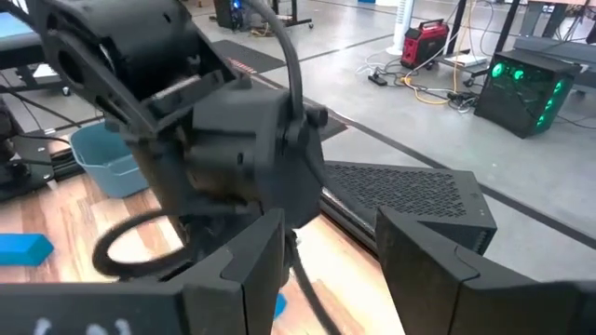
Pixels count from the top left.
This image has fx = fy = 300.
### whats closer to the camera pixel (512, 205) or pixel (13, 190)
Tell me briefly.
Pixel (13, 190), I think.

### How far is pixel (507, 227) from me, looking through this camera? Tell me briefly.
Looks like 1.51m.

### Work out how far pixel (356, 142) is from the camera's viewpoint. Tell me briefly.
I'd say 2.19m.

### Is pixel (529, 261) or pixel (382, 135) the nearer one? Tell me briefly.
Pixel (529, 261) is nearer the lens.

